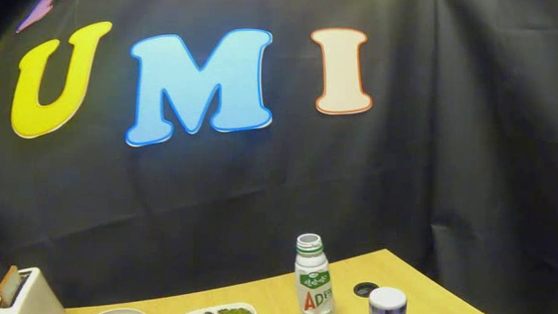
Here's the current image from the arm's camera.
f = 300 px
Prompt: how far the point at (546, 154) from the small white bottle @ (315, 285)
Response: 67 cm.

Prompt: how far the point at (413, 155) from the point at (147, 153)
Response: 77 cm.

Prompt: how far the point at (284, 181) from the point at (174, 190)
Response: 28 cm.

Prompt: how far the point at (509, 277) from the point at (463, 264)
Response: 17 cm.

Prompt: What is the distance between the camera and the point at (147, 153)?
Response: 66 cm.

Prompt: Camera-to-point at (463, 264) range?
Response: 75 cm.

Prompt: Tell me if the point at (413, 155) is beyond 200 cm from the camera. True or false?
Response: False.

